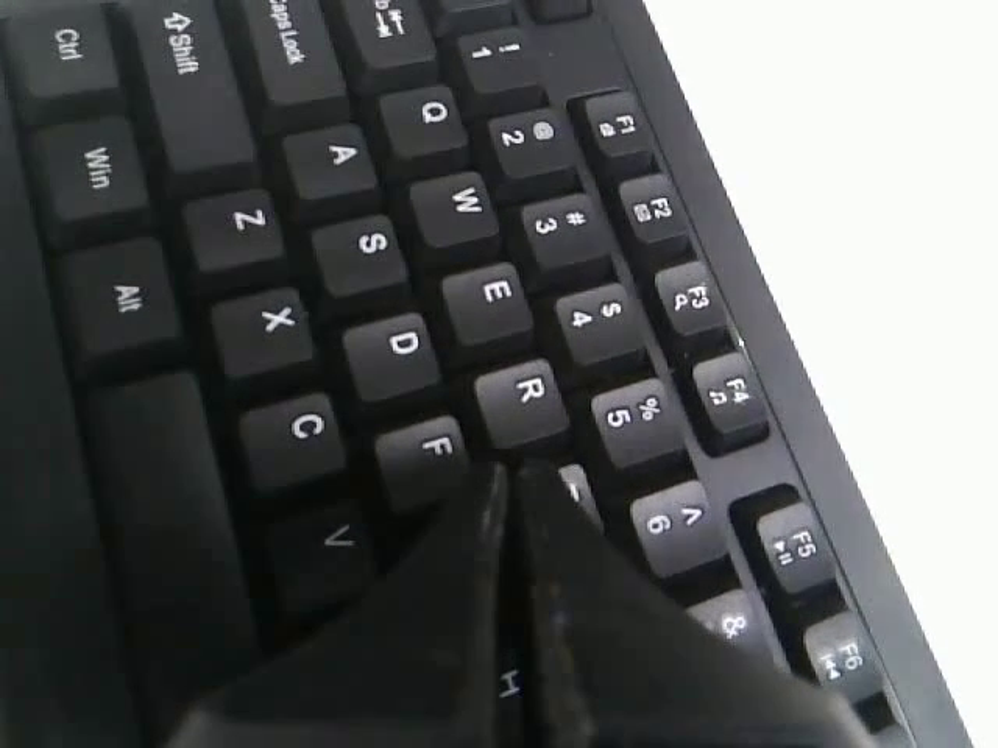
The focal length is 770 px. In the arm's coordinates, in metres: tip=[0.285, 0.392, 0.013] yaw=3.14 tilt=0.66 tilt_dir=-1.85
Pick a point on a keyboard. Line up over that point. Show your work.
Keyboard: at (314, 265)
Spot straight below the gripper: (498, 558)
Gap right in the picture: about -0.033 m
Gap up in the picture: about 0.049 m
Picture right, in the arm's axes = (cos(yaw), sin(yaw)) = (cos(3.14), sin(3.14)) = (-1.000, 0.002)
Picture up, in the arm's axes = (-sin(yaw), cos(yaw)) = (-0.002, -1.000)
Move = gap right * picture right + gap up * picture up = -0.033 * (-1.000, 0.002) + 0.049 * (-0.002, -1.000) = (0.033, -0.049) m
Target = tip + move = (0.285, 0.392) + (0.033, -0.049) = (0.318, 0.343) m
Distance to move = sqrt(0.033^2 + (-0.049)^2) = 0.059 m
Lined up before moving (within 0.02 m)? 0.059 >= 0.02, so no
